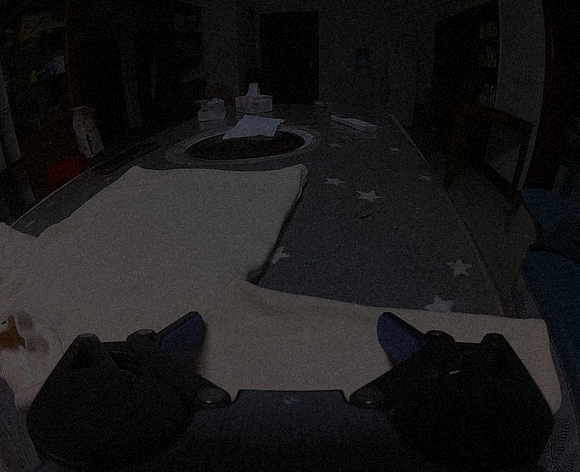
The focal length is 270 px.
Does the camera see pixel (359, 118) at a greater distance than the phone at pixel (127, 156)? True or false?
true

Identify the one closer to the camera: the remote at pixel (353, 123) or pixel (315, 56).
the remote at pixel (353, 123)

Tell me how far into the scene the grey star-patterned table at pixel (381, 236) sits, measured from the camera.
23 cm

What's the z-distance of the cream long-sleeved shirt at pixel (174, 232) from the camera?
23 cm

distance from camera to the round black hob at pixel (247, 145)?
49 cm

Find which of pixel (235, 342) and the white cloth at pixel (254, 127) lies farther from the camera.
the white cloth at pixel (254, 127)

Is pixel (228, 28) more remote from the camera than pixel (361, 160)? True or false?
true

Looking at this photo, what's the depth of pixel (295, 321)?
15 cm

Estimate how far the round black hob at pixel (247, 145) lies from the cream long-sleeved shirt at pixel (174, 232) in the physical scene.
32 cm

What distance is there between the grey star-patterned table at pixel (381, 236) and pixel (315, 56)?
492 cm

